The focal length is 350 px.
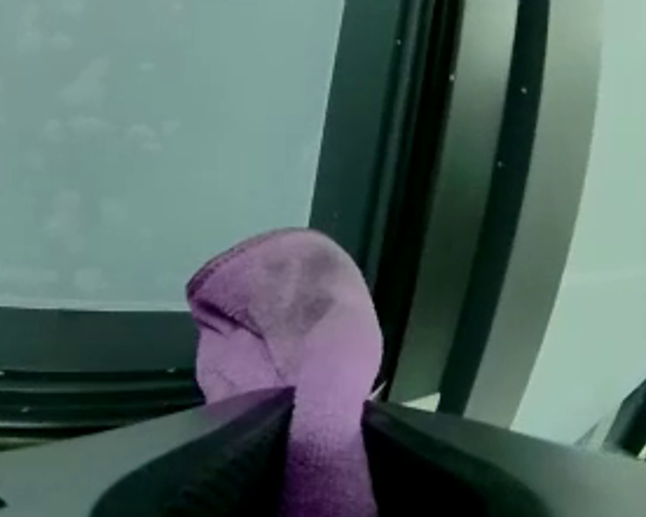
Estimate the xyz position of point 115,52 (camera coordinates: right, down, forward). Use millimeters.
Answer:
(-99, -95, 138)

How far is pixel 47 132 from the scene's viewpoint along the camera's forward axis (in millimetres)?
137

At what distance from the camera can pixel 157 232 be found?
0.181 meters

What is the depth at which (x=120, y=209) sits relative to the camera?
167 mm

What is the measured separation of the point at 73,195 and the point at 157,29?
0.091m

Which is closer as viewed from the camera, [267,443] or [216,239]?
[267,443]

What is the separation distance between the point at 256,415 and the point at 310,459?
0.021 meters

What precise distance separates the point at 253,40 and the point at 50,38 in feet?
0.328

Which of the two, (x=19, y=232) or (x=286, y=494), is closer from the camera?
(x=286, y=494)

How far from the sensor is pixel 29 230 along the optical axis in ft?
0.501

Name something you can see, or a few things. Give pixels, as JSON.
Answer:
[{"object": "cloth", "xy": [289, 380]}]

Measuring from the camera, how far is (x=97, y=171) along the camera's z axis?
0.154 metres

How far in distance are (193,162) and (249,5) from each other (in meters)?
0.088

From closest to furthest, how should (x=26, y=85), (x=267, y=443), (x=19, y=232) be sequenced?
(x=267, y=443)
(x=26, y=85)
(x=19, y=232)

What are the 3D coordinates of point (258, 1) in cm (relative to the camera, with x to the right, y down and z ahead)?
(-3.6, -13.4, 15.6)

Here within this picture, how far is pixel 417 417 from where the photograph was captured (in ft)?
0.306

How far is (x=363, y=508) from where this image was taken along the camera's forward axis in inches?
3.55

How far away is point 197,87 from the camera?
0.526ft
